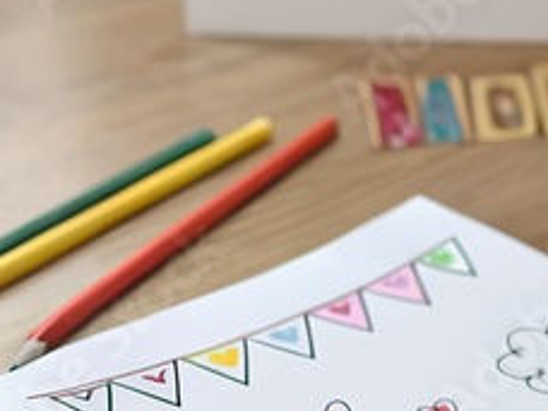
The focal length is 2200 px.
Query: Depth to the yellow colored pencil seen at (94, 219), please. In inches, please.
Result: 33.4 in
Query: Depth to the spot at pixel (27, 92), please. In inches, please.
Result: 38.6 in
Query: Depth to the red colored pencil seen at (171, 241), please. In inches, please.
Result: 32.9 in
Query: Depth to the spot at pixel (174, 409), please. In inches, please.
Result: 28.8 in
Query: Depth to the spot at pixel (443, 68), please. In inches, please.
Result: 40.2 in
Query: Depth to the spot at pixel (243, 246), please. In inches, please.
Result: 33.2 in
